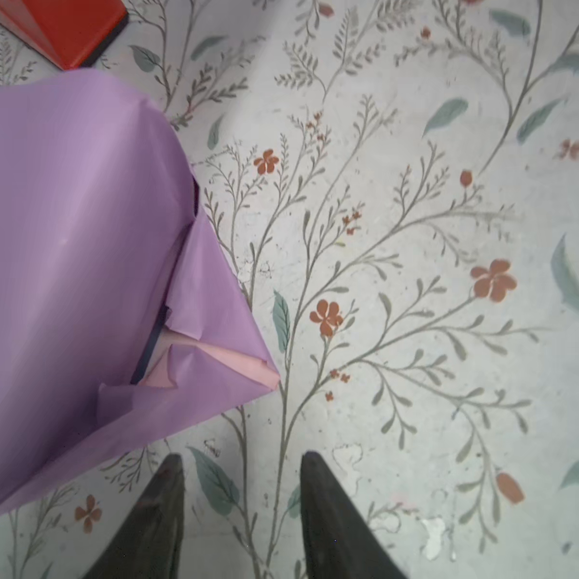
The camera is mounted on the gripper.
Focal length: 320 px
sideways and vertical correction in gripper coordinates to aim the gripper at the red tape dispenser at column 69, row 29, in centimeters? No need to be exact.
It's 11 cm to the left and 13 cm up in the gripper's frame.

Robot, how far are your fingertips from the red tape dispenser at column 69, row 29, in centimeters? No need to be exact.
I'd put it at 25 cm.

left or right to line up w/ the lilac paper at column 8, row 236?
It's left for the lilac paper at column 8, row 236.

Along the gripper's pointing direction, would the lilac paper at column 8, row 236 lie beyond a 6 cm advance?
nope

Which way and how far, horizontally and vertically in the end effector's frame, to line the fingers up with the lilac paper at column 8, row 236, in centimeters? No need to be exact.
The alignment correction needed for the lilac paper at column 8, row 236 in the gripper frame is 7 cm to the left and 6 cm up.

